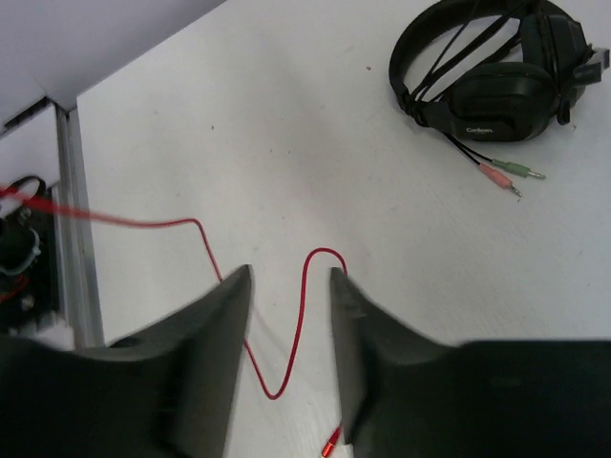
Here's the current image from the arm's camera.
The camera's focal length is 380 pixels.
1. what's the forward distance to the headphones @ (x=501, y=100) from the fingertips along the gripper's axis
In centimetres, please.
20.1 centimetres.
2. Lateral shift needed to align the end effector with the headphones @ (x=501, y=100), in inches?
Right 6.6 inches.
